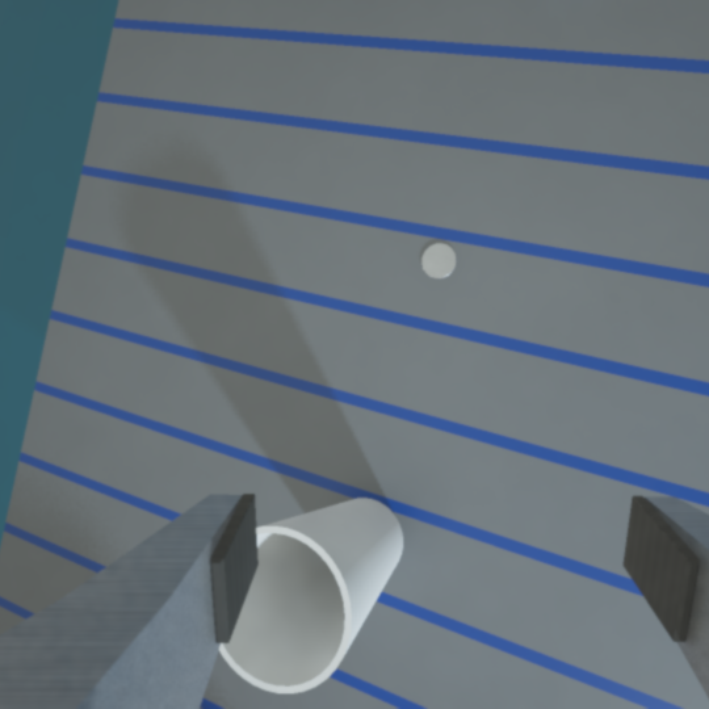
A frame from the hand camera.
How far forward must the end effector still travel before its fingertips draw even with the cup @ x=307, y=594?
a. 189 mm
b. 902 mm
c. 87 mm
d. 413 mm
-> a.
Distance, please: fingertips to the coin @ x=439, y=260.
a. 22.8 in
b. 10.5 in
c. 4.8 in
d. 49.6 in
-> b.
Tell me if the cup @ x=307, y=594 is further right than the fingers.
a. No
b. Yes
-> a.
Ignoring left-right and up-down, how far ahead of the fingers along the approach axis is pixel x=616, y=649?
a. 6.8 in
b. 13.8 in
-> a.
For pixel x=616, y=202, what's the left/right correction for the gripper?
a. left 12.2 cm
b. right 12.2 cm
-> b.
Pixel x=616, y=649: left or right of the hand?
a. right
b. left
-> a.
